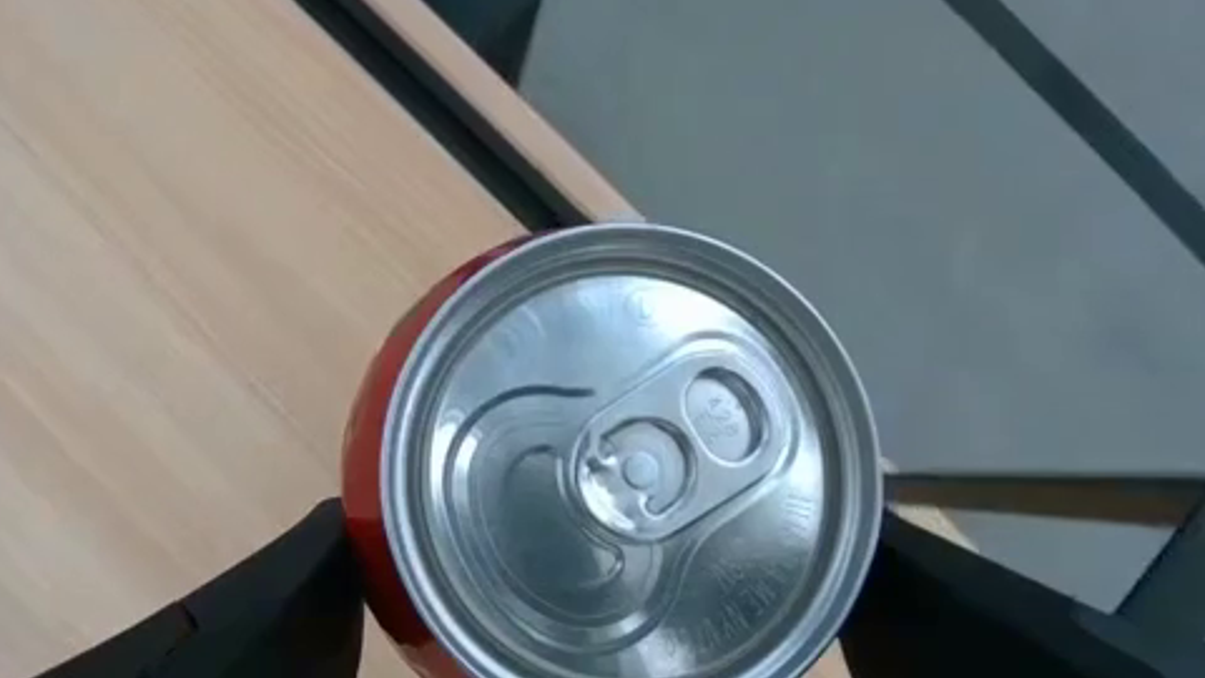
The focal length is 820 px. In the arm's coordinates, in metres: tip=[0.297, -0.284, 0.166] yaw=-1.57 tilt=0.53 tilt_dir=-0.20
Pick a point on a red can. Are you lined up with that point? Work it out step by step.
Red can: pixel (611, 485)
Going straight down, the gripper lands at: (611, 531)
Offset right in the picture ≈ -0.004 m
Offset up in the picture ≈ 0.005 m
Picture right, in the arm's axes = (cos(yaw), sin(yaw)) = (cos(-1.57), sin(-1.57)) = (0.001, -1.000)
Picture up, in the arm's axes = (-sin(yaw), cos(yaw)) = (1.000, 0.001)
Move = offset right × picture right + offset up × picture up = -0.004 × (0.001, -1.000) + 0.005 × (1.000, 0.001) = (0.005, 0.004) m
Goal = tip + move = (0.297, -0.284) + (0.005, 0.004) = (0.302, -0.280) m
Distance to move = √(0.005² + 0.004²) = 0.006 m
Lined up (within 0.02 m)? 0.006 < 0.02, so yes
